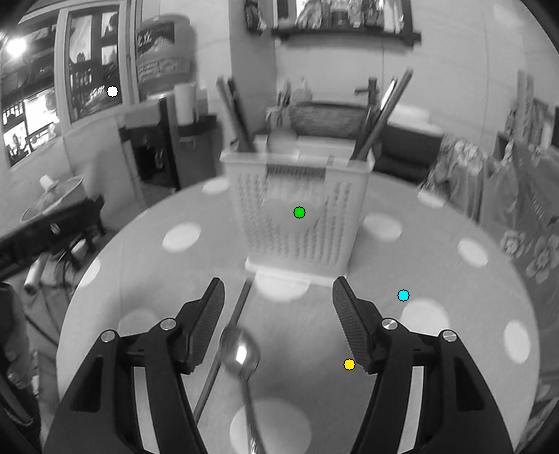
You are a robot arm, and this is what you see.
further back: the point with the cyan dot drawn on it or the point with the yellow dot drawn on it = the point with the cyan dot drawn on it
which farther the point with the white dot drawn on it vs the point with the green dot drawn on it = the point with the white dot drawn on it
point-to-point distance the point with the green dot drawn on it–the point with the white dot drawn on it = 1.195 m
